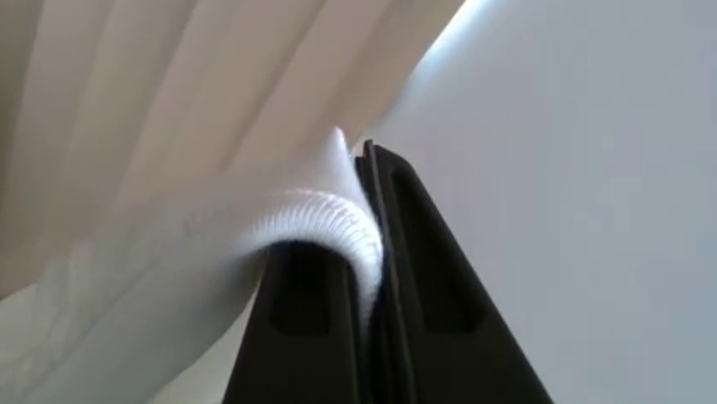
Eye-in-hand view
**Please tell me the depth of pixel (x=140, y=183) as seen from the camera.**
I'd say 1.035 m.

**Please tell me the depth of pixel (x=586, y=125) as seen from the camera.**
I'd say 0.841 m.

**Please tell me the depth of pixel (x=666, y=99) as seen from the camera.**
I'd say 0.767 m.

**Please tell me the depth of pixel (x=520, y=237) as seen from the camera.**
I'd say 0.905 m.

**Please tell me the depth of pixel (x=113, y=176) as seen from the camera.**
I'd say 0.993 m.

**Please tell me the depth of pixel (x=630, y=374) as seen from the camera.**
I'd say 0.814 m.

